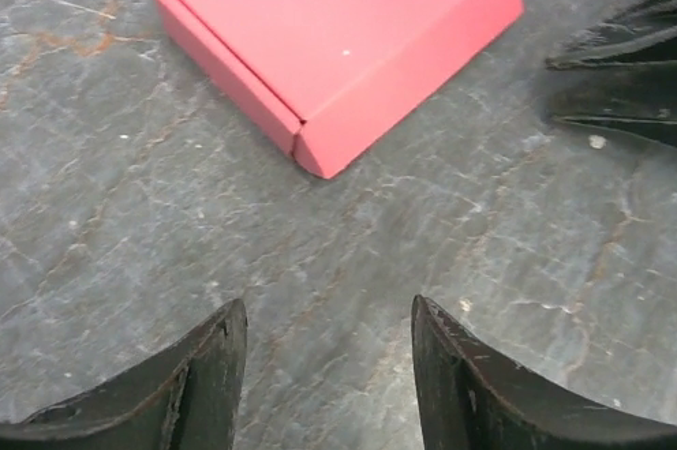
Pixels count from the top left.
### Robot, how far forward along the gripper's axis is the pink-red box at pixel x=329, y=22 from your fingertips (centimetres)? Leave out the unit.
11.4

